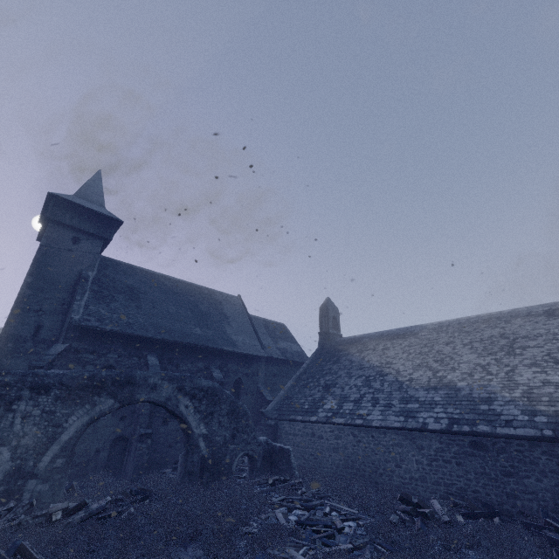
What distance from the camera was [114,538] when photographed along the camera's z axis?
24.1 feet

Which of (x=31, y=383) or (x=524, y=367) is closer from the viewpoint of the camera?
(x=31, y=383)

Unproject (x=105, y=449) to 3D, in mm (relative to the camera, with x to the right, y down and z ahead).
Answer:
(-8782, 8562, 14086)

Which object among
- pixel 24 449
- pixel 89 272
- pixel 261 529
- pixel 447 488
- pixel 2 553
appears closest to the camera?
pixel 2 553

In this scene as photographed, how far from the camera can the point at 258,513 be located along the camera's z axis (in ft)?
31.5

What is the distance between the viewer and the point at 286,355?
2505 centimetres

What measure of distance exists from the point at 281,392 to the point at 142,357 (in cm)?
996

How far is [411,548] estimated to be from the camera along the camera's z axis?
7145 millimetres

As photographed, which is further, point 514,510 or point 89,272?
point 89,272

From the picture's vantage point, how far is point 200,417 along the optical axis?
13344mm

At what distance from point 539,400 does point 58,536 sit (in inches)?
631

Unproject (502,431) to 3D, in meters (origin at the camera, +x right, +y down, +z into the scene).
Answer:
(8.24, 5.63, 10.32)

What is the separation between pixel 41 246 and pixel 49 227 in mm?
1387

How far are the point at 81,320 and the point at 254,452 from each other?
11360 mm

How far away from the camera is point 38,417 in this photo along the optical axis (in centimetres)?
999

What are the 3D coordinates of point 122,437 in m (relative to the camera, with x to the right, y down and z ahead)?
(-8.26, 8.31, 14.73)

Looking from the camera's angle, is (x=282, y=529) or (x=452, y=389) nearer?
(x=282, y=529)

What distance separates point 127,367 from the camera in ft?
52.0

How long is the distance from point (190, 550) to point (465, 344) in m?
15.7

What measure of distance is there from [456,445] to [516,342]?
6.51 meters

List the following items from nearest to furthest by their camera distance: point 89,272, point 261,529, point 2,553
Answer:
point 2,553, point 261,529, point 89,272

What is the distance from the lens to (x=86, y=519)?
8406 millimetres

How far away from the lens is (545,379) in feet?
37.2
